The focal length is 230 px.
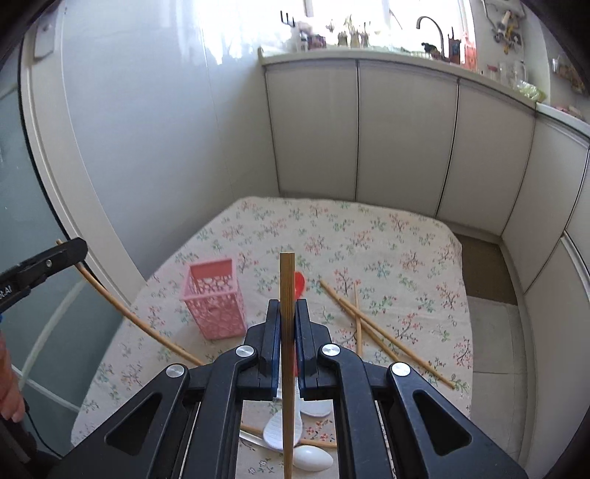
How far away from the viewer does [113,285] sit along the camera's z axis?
32.9 cm

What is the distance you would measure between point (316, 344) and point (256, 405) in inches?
9.48

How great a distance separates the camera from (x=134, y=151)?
1.358 feet

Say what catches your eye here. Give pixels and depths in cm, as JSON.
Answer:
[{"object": "thin wooden chopstick", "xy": [287, 280], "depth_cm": 10.8}, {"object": "flowery cloth", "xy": [369, 236], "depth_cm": 47.3}]

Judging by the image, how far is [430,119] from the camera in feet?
2.09

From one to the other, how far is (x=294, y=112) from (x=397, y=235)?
0.72 meters

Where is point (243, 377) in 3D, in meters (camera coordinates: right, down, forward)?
(-0.016, 0.045, 0.069)

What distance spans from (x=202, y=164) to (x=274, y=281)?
0.47 m

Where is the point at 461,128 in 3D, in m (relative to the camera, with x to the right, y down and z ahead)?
(0.679, -0.471, 0.590)

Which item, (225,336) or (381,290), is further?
(381,290)

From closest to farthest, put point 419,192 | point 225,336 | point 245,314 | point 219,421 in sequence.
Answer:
point 219,421 < point 225,336 < point 245,314 < point 419,192

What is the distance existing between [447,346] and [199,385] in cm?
36.4

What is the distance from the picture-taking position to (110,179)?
377 mm

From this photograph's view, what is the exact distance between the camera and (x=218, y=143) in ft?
2.24

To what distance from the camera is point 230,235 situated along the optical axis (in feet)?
1.72

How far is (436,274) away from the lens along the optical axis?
0.37 m

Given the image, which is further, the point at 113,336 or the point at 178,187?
the point at 178,187

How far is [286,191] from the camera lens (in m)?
1.17
